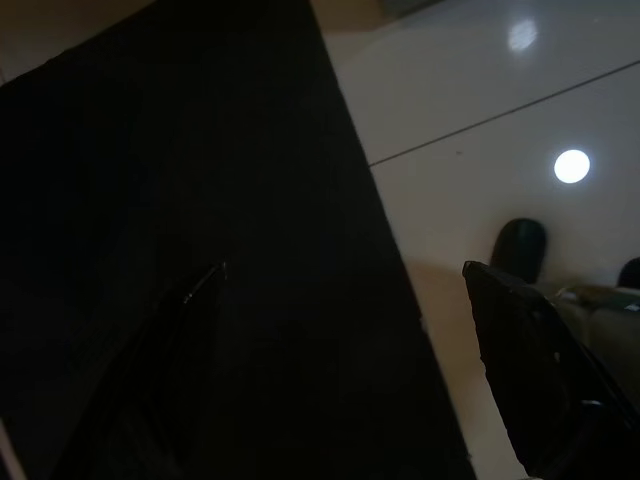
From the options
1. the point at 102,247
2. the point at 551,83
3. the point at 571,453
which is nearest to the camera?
the point at 571,453

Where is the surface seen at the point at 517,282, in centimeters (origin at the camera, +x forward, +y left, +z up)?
(9.0, -4.3, -1.0)

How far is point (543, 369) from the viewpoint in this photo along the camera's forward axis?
0.074m

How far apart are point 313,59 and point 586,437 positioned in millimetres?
681

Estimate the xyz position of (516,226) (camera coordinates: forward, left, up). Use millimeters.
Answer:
(599, -285, 19)

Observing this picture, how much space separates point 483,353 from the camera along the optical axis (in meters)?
0.103

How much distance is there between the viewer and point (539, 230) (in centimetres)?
59.1

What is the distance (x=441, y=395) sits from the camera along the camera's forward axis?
0.641 m

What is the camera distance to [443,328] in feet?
2.066

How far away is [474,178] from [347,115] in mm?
218

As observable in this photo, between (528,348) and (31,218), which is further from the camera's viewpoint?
(31,218)

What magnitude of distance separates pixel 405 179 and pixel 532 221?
19.4 centimetres

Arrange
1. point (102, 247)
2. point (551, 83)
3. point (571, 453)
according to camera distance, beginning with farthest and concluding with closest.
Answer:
point (102, 247)
point (551, 83)
point (571, 453)

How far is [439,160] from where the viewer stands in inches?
24.53

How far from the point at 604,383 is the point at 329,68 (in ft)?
2.167

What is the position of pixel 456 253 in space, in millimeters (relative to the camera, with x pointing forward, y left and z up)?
(622, -203, -22)

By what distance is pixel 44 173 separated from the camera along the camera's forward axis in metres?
0.863

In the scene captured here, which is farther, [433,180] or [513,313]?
[433,180]

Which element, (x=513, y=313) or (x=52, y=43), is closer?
(x=513, y=313)

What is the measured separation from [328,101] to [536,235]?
376 millimetres

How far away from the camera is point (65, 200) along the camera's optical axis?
0.856 m

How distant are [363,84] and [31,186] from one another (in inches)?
28.96

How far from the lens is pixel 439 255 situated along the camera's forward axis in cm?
62.8
